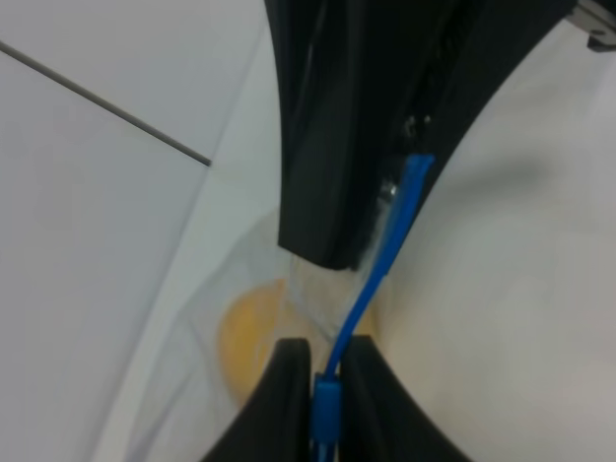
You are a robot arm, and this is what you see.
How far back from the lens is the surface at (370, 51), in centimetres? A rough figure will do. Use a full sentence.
The range from the camera to the surface at (370, 51) is 9 centimetres.
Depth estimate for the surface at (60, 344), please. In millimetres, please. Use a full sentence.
From where the picture was taken, the surface at (60, 344) is about 521 millimetres away.
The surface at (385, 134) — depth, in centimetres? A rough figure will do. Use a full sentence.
The surface at (385, 134) appears at a camera distance of 10 centimetres.
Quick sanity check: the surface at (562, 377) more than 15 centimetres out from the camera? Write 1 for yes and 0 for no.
1
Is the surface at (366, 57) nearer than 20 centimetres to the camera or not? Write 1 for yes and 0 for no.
1
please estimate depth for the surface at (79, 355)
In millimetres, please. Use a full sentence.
Seen from the camera, the surface at (79, 355) lies at a depth of 531 millimetres.
